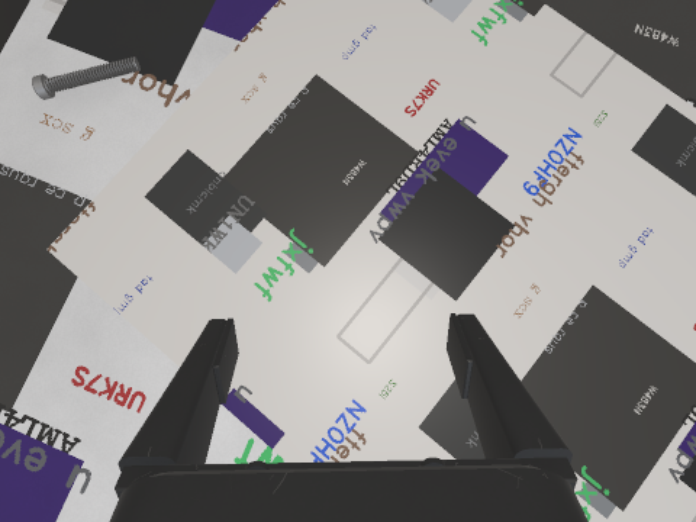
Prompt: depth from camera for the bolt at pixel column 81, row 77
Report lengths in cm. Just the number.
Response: 19.1

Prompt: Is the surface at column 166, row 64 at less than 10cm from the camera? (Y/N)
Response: N

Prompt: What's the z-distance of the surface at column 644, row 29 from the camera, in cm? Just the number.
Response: 20.4

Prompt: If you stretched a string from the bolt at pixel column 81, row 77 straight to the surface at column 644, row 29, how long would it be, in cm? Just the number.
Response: 23.3

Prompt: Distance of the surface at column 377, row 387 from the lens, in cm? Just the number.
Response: 17.9

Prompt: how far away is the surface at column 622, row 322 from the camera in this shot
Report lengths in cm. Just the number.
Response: 18.4

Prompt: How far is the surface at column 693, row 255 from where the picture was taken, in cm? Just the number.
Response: 18.8

